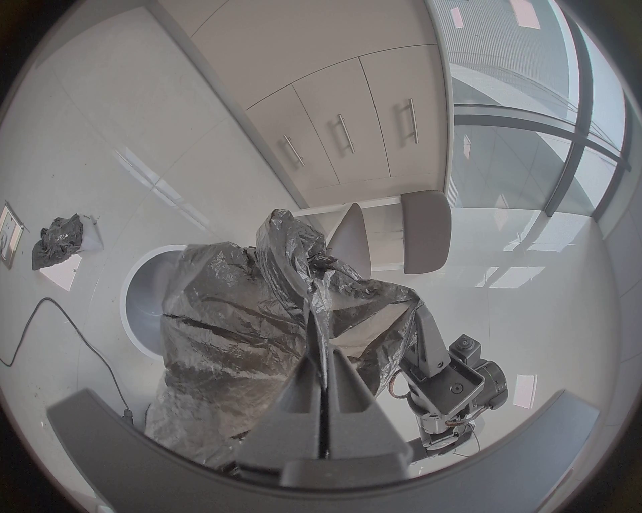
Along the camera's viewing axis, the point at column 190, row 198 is 47.5cm out.
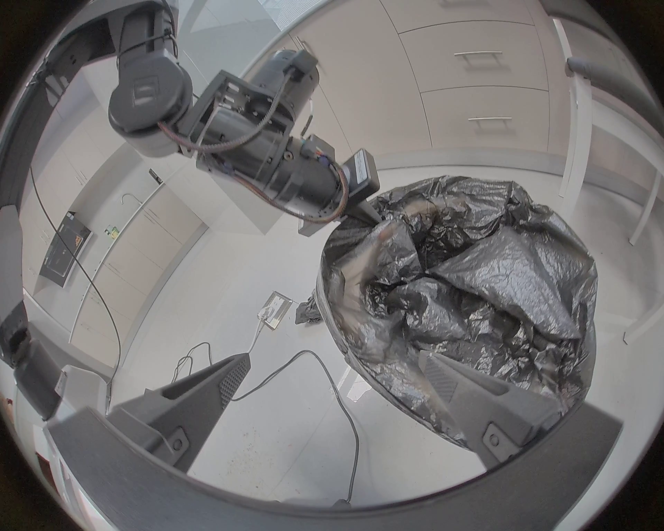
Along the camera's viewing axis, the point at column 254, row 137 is 10.6cm out.
